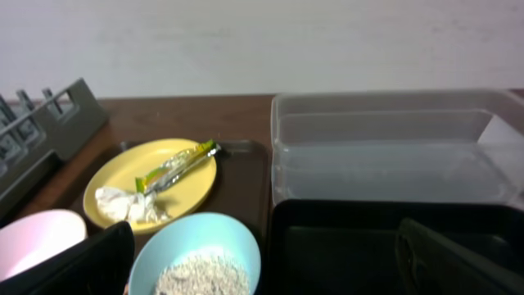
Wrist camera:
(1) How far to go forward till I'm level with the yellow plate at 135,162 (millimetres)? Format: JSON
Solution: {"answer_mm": 312}
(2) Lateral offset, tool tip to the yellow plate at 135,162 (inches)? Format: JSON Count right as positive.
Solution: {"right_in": -8.1}
